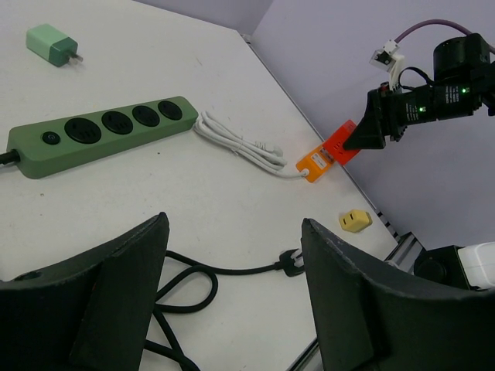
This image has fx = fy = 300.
**Question:** I need the width of the green power strip at (x=50, y=147). Tell me briefly.
**Answer:** Looks like 5.2 cm.

**Question:** What distance is the green power strip at (x=50, y=147) from the camera at? Tell me briefly.
**Answer:** Looks like 30.0 cm.

